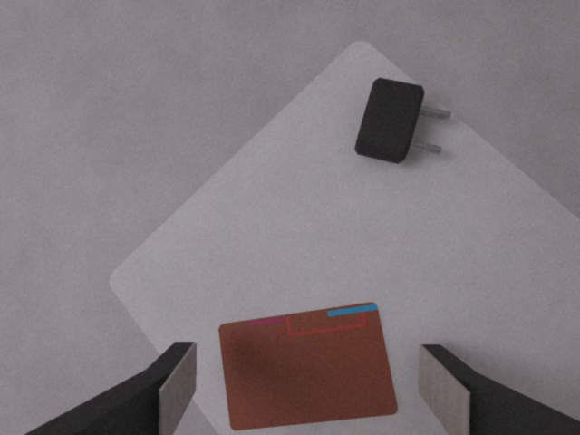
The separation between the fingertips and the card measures 18 millimeters.
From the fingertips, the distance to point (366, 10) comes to 199 millimeters.
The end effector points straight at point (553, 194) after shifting 124 millimeters right and 81 millimeters up.
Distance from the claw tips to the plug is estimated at 124 millimeters.
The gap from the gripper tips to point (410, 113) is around 130 millimeters.
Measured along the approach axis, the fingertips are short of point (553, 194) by 12 millimeters.
